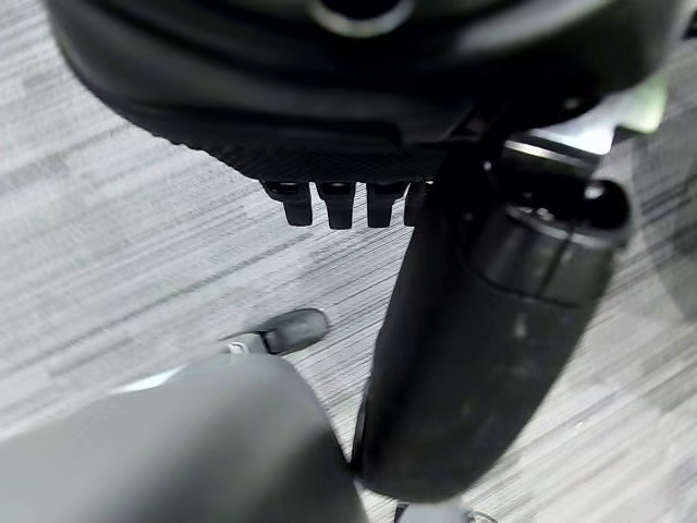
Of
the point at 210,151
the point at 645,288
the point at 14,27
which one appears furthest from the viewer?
the point at 645,288

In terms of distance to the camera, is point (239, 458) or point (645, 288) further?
point (645, 288)

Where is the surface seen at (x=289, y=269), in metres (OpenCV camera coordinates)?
(-0.133, -0.008, 0.577)

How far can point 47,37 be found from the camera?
0.513m

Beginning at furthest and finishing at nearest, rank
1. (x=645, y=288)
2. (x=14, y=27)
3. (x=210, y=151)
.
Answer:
1. (x=645, y=288)
2. (x=14, y=27)
3. (x=210, y=151)

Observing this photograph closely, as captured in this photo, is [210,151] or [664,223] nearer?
[210,151]

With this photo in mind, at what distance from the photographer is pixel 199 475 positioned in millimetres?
86

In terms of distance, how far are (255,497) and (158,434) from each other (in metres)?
0.035

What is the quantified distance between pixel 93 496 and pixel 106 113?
653mm

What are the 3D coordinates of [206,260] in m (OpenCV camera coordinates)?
(-0.267, -0.022, 0.555)

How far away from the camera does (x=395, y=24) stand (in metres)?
0.042

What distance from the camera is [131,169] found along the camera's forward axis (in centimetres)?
53.6

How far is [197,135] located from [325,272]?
20.64 inches

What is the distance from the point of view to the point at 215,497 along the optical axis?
82 mm

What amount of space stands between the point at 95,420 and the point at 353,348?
504 millimetres

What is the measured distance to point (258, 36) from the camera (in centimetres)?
4.4

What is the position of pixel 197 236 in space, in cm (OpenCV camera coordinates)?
(-28.1, -6.2, 55.3)

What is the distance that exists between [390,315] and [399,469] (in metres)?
0.036

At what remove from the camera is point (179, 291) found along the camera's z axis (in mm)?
549

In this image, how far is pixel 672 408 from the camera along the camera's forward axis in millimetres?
705

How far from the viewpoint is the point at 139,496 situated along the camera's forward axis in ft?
0.255
